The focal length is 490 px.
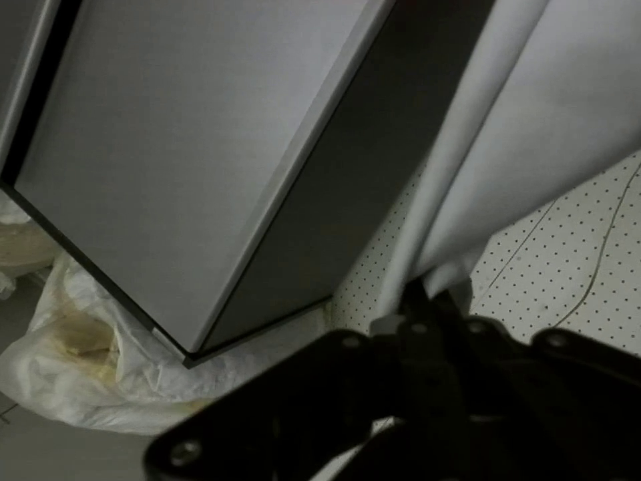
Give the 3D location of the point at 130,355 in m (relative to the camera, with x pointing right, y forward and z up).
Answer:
(-0.286, 0.747, -0.174)

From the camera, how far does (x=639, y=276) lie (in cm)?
94.5

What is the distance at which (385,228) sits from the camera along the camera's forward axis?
119.0cm

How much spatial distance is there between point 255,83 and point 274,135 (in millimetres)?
73

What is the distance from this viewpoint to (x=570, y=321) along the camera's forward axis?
1.009 metres

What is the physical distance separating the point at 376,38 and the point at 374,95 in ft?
0.360

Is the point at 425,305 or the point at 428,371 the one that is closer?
the point at 428,371

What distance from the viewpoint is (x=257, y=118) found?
645 mm

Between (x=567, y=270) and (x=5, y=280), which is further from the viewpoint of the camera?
(x=5, y=280)

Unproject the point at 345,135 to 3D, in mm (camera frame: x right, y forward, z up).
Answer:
(35, 687, 147)

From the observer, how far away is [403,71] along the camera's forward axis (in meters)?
0.718

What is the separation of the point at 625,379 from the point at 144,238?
731mm

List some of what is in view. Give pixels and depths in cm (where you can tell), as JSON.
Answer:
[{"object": "grey cabinet", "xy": [190, 147], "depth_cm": 69.8}, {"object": "towel", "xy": [558, 119]}]

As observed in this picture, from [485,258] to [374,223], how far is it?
26.3 centimetres

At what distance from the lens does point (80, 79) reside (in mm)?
781

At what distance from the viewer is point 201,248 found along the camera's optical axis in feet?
2.320

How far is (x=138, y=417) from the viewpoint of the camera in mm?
814

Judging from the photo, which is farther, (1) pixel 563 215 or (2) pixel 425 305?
(1) pixel 563 215
